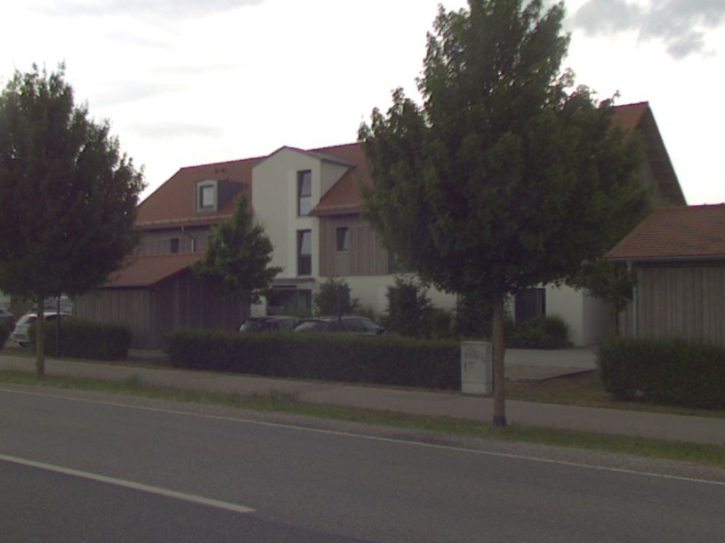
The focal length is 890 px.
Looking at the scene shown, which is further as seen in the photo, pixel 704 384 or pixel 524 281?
pixel 704 384

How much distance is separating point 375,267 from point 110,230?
879 inches

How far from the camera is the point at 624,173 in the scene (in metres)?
13.3

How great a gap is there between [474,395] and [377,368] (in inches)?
116

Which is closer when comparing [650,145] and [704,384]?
[650,145]

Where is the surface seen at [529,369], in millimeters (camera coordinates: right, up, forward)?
(4796, -2778, 27024)

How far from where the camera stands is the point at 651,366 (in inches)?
727

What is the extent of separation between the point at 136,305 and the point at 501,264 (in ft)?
61.5

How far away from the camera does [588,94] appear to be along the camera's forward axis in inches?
508

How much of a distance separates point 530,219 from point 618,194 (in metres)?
1.19

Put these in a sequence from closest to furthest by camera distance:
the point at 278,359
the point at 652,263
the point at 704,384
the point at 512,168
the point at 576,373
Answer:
the point at 512,168
the point at 704,384
the point at 652,263
the point at 278,359
the point at 576,373

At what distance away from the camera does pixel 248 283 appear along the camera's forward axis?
99.8ft

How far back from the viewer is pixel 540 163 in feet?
40.8

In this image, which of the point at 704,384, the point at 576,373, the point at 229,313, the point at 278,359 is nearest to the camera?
the point at 704,384

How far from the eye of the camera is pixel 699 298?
18941 mm

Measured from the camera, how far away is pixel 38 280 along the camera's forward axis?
20599mm

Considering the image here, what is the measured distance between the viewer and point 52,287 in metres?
19.8

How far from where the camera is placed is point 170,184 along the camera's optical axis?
179ft

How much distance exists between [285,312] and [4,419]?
109ft

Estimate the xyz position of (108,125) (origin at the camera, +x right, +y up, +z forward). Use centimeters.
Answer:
(-630, 354, 2142)

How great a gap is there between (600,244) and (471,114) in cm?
247

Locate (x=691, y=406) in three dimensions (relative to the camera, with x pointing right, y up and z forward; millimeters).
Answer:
(6207, -2511, 18123)

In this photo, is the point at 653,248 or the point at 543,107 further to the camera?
the point at 653,248
